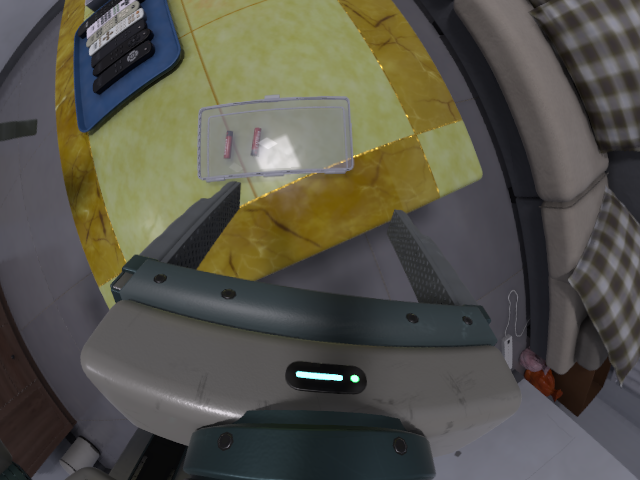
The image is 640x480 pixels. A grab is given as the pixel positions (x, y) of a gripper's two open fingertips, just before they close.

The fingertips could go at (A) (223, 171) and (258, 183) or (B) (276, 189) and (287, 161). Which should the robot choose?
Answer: B

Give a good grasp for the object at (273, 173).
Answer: [[262, 186], [268, 164]]

